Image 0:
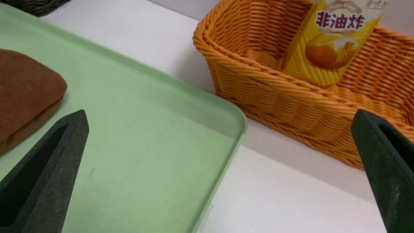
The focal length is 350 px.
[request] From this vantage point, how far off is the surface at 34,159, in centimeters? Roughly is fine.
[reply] 9 cm
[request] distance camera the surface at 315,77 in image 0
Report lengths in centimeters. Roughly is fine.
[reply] 37 cm
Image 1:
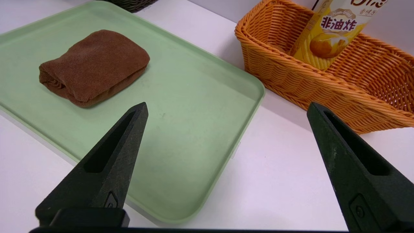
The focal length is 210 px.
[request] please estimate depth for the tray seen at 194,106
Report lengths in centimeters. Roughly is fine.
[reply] 31 cm
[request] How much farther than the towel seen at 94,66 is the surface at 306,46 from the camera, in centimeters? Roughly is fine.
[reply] 6 cm
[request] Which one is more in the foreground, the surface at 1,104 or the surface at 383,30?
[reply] the surface at 1,104
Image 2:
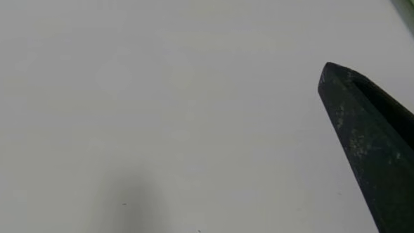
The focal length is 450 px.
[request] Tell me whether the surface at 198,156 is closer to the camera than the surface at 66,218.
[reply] no
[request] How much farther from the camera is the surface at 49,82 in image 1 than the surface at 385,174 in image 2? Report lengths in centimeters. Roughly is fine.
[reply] 17 cm
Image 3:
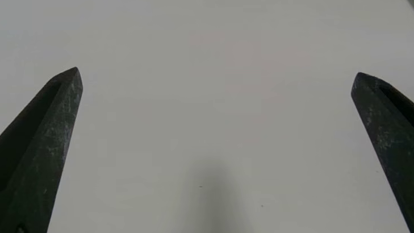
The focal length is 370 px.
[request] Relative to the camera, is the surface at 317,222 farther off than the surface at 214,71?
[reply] no
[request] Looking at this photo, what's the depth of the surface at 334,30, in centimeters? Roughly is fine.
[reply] 30 cm
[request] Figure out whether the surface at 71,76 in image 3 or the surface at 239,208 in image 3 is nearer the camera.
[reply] the surface at 71,76 in image 3
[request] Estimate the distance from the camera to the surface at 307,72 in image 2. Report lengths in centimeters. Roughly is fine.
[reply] 28 cm
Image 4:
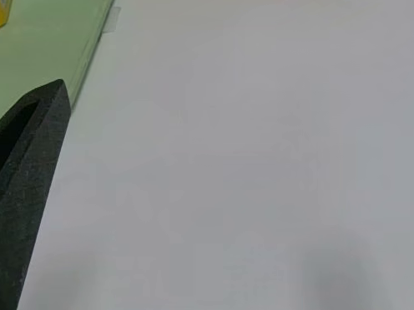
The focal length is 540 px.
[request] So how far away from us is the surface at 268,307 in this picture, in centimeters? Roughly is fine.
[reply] 20 cm
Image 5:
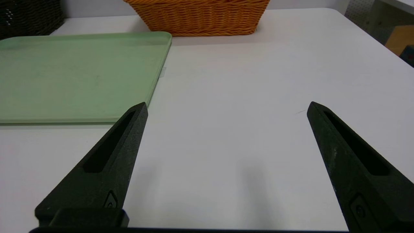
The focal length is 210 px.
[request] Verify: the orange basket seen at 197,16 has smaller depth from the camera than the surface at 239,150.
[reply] no
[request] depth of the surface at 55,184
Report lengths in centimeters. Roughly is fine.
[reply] 21 cm
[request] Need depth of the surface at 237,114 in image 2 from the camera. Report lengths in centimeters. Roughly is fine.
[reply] 24 cm
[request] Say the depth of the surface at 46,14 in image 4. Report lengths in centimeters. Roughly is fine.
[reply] 36 cm
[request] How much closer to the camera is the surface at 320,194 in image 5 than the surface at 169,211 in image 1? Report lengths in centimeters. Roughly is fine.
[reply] 3 cm
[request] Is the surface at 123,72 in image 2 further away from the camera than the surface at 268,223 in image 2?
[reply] yes
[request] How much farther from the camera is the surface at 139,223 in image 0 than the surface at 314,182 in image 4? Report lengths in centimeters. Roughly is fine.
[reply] 4 cm
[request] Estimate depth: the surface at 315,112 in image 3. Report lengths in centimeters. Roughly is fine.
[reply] 24 cm
